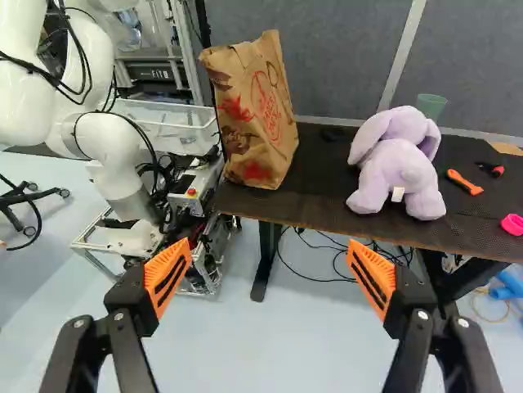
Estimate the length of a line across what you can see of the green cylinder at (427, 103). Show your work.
Actual size ≈ 8.8 cm
Opposite edges: (417, 98), (442, 111)
Size in pixels = √((442 - 417)² + (111 - 98)²) = 28 px
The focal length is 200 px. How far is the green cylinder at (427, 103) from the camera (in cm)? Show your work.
Distance = focal length · actual size / size in pixels = 200 · 8.8 / 28 = 62.9 cm
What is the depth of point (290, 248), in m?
1.148
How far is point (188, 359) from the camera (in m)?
0.773
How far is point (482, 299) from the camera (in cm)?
92.8
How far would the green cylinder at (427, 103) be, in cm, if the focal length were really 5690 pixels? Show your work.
Distance = focal length · actual size / size in pixels = 5690 · 8.8 / 28 = 1788.3 cm
